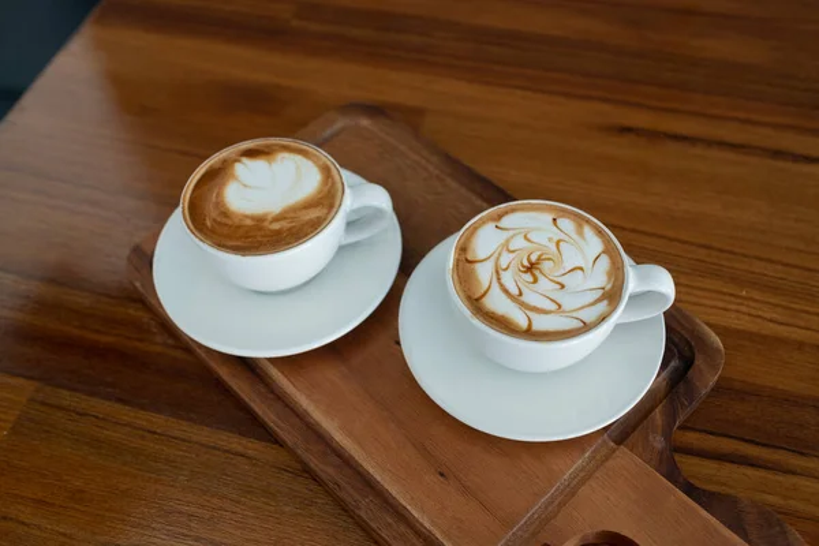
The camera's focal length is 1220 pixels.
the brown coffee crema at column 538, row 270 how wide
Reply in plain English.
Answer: A grasp on the brown coffee crema at column 538, row 270 requires a jaw opening of about 9.3 centimetres.
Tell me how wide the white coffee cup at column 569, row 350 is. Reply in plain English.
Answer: The white coffee cup at column 569, row 350 is roughly 8.9 centimetres across.
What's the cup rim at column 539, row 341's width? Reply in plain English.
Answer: The estimated width of the cup rim at column 539, row 341 is 9.6 centimetres.
